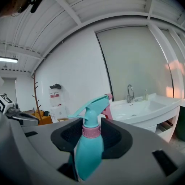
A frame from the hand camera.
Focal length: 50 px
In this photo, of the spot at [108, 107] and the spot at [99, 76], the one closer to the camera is the spot at [108, 107].
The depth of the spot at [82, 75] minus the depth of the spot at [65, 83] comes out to -17.1 cm.
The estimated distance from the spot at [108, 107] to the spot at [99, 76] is 85.2 cm.
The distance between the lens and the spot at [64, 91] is 121.3 cm.
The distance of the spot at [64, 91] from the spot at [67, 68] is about 54.4 cm.
